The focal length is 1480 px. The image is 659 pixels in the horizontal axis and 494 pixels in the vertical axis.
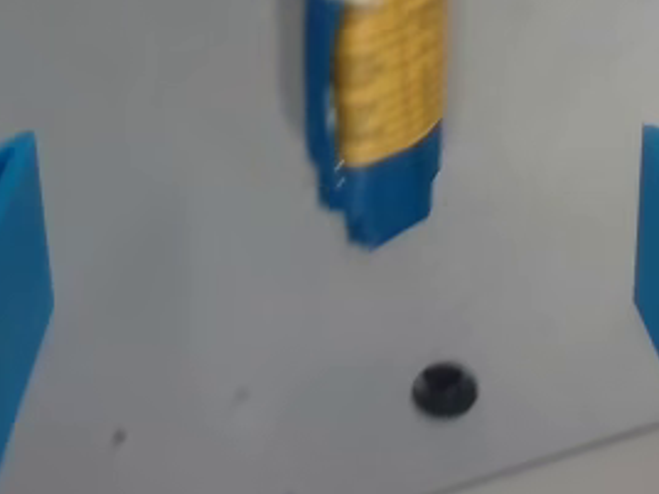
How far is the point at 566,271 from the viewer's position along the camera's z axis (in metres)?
0.394

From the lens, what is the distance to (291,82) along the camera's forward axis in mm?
369

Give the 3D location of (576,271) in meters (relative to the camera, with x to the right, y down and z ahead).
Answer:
(0.065, 0.006, 0.394)

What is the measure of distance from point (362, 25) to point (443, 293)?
0.098 meters

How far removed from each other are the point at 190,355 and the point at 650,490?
0.136m

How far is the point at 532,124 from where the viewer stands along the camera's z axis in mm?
375

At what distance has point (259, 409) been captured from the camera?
0.412m

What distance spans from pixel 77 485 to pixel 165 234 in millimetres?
83

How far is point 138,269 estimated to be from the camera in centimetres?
39.2

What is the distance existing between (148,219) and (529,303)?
10.4cm

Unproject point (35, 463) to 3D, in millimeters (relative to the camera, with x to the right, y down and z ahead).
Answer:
(-82, 60, 418)

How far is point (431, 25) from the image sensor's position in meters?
0.339

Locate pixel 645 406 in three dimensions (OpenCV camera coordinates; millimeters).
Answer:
(87, 44, 413)

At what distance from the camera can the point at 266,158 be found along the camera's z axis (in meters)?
0.378

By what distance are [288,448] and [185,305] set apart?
5.3 cm

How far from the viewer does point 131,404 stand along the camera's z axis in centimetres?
41.1

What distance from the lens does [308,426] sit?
0.415 m
